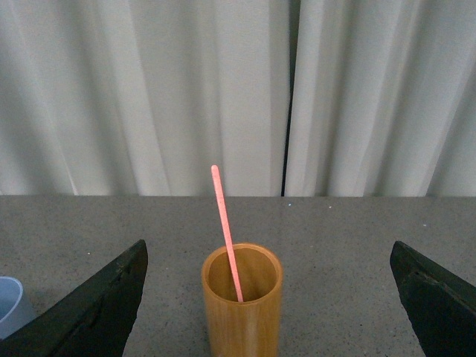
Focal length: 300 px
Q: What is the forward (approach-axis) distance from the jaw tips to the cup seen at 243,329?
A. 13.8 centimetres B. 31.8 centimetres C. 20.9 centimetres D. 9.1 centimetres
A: D
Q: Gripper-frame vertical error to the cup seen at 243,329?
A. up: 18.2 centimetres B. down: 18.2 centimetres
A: B
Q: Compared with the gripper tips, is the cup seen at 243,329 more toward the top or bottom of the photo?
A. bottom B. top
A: A
